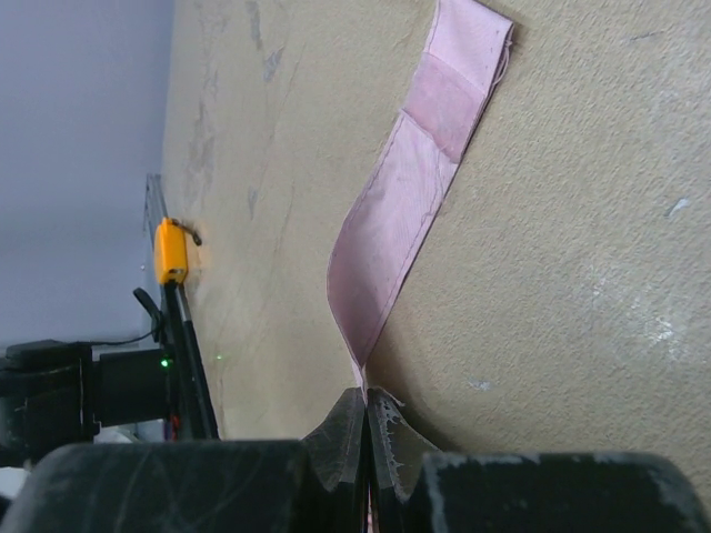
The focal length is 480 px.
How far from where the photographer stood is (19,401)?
351 mm

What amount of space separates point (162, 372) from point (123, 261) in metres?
0.327

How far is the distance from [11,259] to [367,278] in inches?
25.21

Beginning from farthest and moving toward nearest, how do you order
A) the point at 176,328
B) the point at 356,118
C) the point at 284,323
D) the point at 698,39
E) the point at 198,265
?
1. the point at 176,328
2. the point at 198,265
3. the point at 284,323
4. the point at 356,118
5. the point at 698,39

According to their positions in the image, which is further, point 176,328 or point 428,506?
point 176,328

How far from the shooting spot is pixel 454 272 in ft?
0.393

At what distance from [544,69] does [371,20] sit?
78 millimetres

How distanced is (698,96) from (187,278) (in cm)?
43.4

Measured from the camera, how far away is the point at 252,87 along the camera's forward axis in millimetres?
265

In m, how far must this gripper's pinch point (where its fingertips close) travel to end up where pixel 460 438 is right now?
0.035

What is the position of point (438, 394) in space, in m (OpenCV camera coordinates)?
(0.022, 0.034, 0.126)

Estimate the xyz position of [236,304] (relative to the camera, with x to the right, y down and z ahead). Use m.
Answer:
(-0.074, 0.024, 0.304)

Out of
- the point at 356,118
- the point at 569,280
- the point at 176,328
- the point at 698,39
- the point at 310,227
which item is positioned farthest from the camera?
the point at 176,328

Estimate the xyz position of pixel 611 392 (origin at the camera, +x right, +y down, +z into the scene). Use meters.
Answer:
(0.046, 0.022, 0.083)

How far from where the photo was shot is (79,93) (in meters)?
0.532

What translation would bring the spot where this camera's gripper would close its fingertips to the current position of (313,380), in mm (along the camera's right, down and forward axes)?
(-21, 9, 53)

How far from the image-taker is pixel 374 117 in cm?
15.3

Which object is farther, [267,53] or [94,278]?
[94,278]

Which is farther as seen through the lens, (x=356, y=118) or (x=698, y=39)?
(x=356, y=118)

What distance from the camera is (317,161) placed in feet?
0.633

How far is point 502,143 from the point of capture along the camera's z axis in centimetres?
10.5

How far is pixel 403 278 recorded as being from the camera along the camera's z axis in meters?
0.139

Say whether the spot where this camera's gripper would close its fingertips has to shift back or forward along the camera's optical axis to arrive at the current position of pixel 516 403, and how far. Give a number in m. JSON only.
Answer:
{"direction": "back", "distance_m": 0.043}

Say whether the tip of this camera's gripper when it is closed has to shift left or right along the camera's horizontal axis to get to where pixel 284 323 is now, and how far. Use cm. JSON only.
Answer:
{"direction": "left", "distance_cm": 3.7}

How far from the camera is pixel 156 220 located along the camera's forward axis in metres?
0.587

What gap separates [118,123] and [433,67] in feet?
1.779

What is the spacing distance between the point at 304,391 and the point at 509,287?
0.416 feet
